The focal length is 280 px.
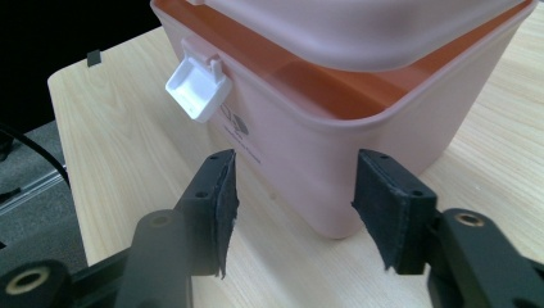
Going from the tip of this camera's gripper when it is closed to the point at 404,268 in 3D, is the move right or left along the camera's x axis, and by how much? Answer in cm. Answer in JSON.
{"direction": "right", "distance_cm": 2.8}

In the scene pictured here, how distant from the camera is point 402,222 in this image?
73 millimetres

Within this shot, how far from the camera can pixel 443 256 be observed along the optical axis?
0.219 ft

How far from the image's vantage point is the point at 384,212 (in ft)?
0.267

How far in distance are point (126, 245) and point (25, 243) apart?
193 mm

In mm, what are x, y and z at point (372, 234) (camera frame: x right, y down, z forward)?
(33, 26, 90)

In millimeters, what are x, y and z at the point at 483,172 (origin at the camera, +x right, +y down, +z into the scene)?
(173, 16, 226)

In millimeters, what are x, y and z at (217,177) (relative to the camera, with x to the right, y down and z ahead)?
(-16, 7, 82)

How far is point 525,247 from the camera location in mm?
187

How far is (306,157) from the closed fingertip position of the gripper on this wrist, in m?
0.034

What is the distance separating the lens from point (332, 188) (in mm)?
150

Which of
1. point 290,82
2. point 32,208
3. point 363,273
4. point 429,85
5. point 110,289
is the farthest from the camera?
point 32,208

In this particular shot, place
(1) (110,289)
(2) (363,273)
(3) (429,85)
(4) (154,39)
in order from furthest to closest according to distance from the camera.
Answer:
(4) (154,39) > (2) (363,273) > (3) (429,85) > (1) (110,289)

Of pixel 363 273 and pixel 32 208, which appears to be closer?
pixel 363 273

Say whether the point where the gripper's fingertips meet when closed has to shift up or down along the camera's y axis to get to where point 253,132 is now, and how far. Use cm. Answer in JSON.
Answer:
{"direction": "up", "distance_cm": 2.1}

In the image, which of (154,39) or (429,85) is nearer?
(429,85)

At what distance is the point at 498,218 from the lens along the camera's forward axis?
20.1cm

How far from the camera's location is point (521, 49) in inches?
12.37

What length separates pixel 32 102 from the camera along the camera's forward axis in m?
1.044

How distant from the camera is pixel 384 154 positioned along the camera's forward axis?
9.4 centimetres

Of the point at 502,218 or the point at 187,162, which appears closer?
the point at 502,218

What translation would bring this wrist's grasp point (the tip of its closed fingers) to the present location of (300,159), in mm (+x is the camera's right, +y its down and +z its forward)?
(8, -3, 45)

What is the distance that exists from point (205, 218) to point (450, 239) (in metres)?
0.058

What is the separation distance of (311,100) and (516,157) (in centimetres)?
18.7

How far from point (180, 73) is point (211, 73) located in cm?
2.8

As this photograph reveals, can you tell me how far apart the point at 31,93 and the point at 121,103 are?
974mm

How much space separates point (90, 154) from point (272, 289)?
245 millimetres
